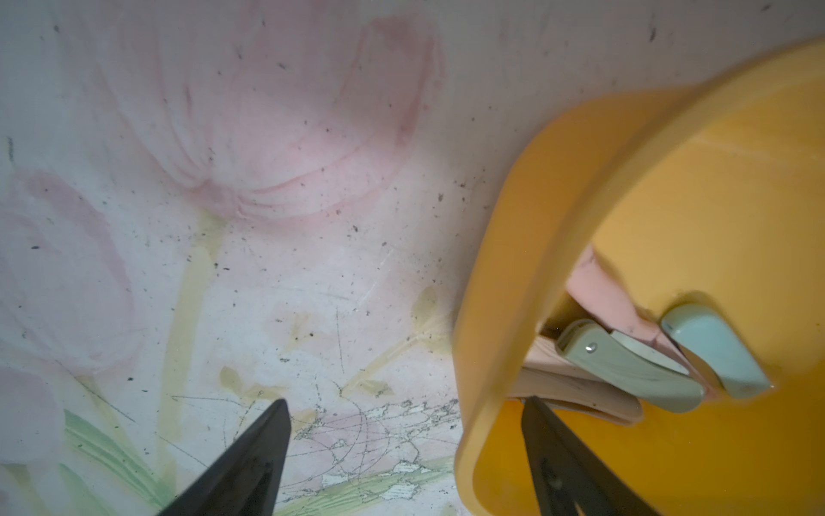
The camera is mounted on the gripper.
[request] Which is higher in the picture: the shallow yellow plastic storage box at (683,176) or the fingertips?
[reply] the shallow yellow plastic storage box at (683,176)
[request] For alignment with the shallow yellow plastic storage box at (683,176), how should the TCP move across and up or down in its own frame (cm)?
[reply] 11.5 centimetres to the right, 6.0 centimetres up
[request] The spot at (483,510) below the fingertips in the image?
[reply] yes
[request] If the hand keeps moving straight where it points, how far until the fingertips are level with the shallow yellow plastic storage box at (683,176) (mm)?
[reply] 59 millimetres
